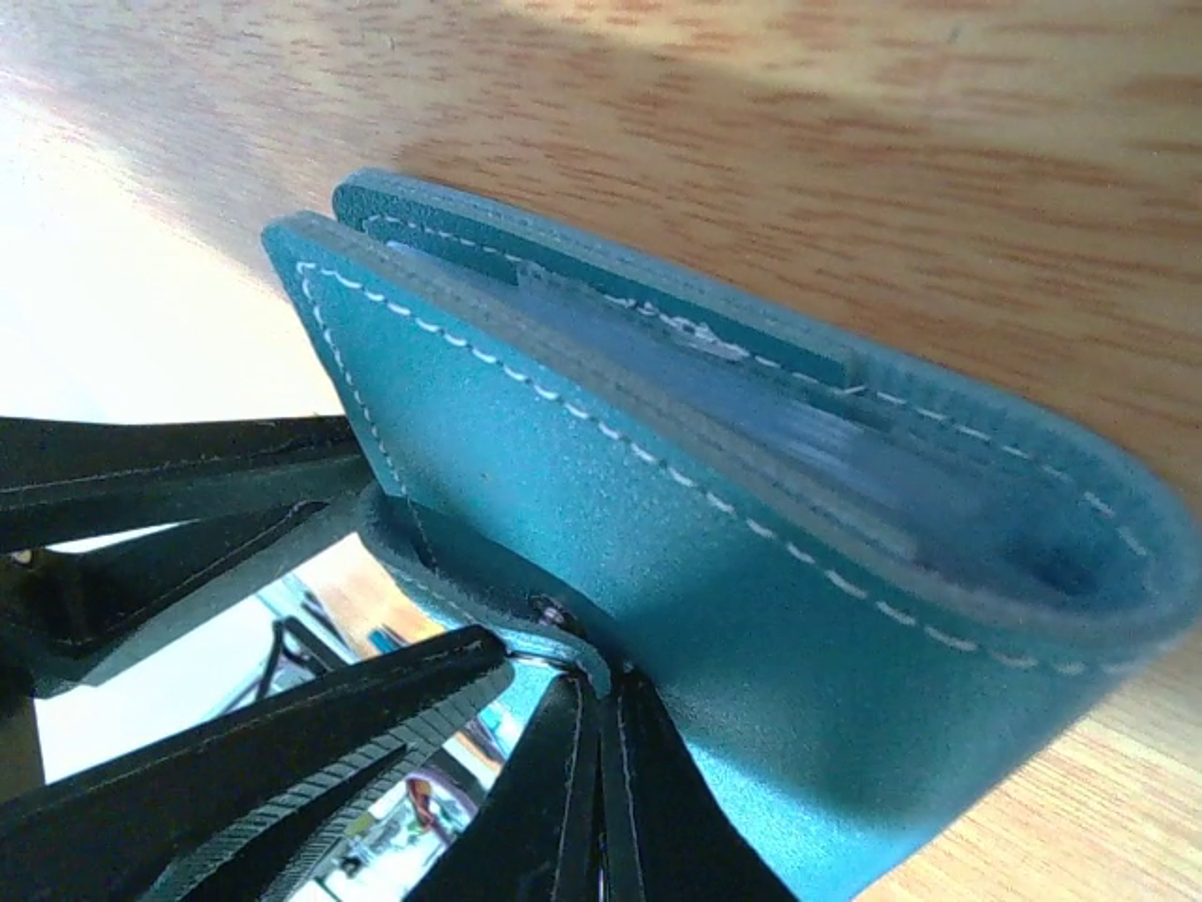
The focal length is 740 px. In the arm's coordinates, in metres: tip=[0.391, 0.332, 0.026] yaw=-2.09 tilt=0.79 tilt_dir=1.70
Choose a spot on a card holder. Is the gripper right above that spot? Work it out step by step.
Card holder: at (874, 572)
Going straight down, the gripper lands at: (681, 607)
Offset right in the image: about 0.020 m
Offset up in the image: about 0.055 m
Image right, in the arm's axes = (cos(yaw), sin(yaw)) = (cos(-2.09), sin(-2.09)) = (-0.496, -0.868)
Image up, in the arm's axes = (-sin(yaw), cos(yaw)) = (0.868, -0.496)
Move = offset right * image right + offset up * image up = 0.020 * (-0.496, -0.868) + 0.055 * (0.868, -0.496) = (0.038, -0.045) m
New position = tip + move = (0.391, 0.332) + (0.038, -0.045) = (0.429, 0.287) m
Distance to move = sqrt(0.038^2 + (-0.045)^2) = 0.059 m
Lined up (within 0.02 m)? 0.059 >= 0.02, so no
